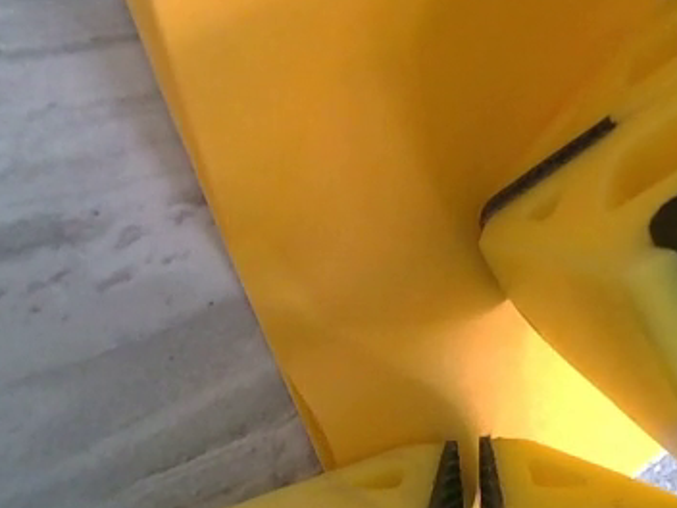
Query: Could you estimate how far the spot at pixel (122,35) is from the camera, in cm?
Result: About 7.2 centimeters.
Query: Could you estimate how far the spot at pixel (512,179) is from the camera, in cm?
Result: About 9.0 centimeters.
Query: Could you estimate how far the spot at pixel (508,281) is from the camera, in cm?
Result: About 8.4 centimeters.
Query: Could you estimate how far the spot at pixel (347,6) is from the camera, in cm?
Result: About 7.8 centimeters.
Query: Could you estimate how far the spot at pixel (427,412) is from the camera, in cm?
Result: About 9.2 centimeters.
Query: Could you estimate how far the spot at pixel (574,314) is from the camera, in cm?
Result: About 6.9 centimeters.
